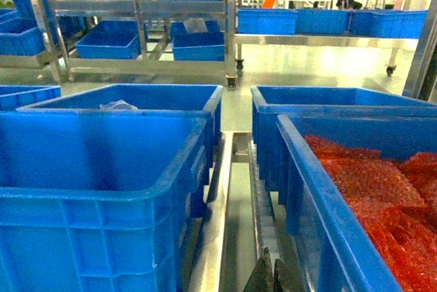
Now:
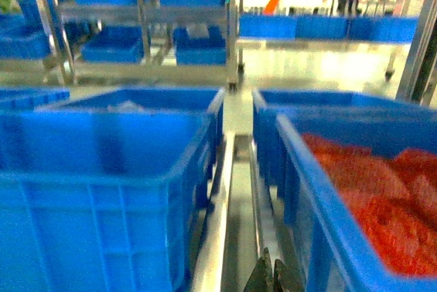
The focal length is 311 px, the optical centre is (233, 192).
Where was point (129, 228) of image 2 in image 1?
[110, 249]
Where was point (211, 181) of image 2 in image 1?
[208, 185]
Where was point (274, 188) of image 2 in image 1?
[276, 192]
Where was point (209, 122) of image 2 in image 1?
[204, 122]
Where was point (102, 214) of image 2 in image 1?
[78, 233]
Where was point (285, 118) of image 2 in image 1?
[287, 117]
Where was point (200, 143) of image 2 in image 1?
[194, 147]
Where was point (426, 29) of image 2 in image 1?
[435, 23]
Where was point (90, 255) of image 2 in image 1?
[67, 279]
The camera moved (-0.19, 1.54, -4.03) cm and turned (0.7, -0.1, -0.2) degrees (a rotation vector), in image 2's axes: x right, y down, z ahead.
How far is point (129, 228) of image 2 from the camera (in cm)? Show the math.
Same point in image 1: (110, 249)
Lens distortion: small
Without the rotation = (110, 249) rotated by (-0.7, 0.1, 0.2) degrees = (110, 252)
Parallax in y = 252 − 228 = 24 px
Pixels from centre = 252 − 192 = 60 px
Depth = (focal length × move down − pixels from centre × move ahead) / parallax = (311 × 1.54 − 60 × (-4.03)) / 24 = (478.94 − (-241.8)) / 24 = 720.74 / 24 = 30.0 cm
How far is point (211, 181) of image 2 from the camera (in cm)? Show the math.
Same point in image 1: (208, 185)
Lens distortion: small
Without the rotation = (208, 185) rotated by (-0.7, 0.1, 0.2) degrees = (209, 189)
Parallax in y = 189 − 181 = 8 px, too small to triangulate
Depth ≈ 65.7 cm
